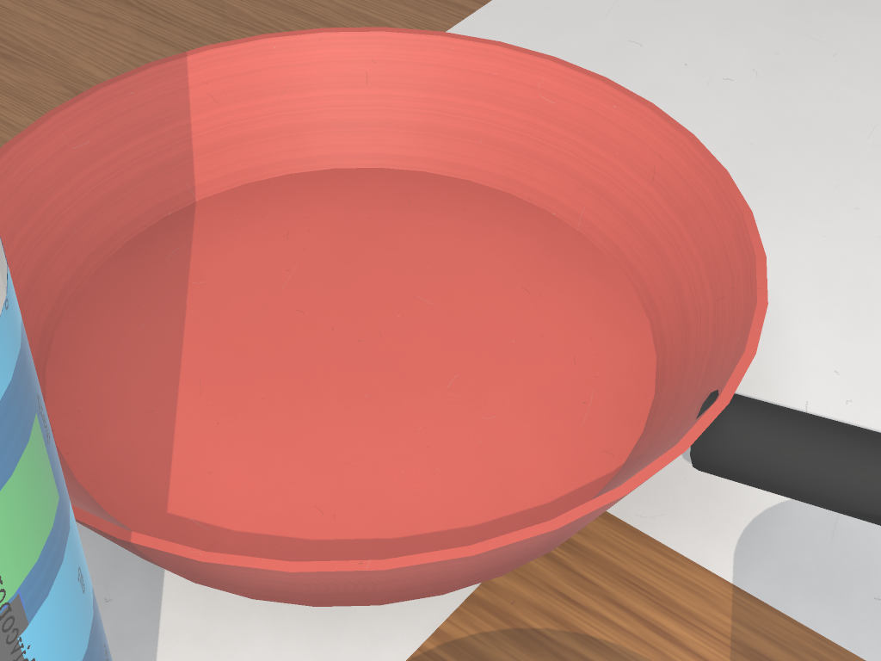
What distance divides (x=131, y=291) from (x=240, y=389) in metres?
0.060

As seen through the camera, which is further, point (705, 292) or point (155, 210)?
point (155, 210)

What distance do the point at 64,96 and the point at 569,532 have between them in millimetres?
1523

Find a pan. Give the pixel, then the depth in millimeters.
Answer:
(389, 312), 449 millimeters

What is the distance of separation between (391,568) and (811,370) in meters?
0.174

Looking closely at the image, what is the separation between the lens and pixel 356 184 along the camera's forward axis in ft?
1.639

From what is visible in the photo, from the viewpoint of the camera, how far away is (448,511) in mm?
389

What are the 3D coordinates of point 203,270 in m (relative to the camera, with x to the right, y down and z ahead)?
(-0.077, -0.020, 0.465)

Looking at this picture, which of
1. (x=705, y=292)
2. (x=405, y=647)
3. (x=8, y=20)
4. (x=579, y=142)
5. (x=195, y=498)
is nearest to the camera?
(x=405, y=647)

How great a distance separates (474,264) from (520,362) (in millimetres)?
49

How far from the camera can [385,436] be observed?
41.0 centimetres

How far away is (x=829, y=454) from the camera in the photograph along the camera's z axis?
1.130 ft

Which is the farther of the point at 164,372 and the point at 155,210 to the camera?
the point at 155,210

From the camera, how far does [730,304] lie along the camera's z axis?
15.96 inches

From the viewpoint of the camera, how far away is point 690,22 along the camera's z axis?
59.0cm

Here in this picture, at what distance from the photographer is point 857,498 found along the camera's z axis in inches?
13.43

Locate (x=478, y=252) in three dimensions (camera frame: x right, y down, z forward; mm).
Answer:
(13, -26, 472)

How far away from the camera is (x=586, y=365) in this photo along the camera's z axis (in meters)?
0.432
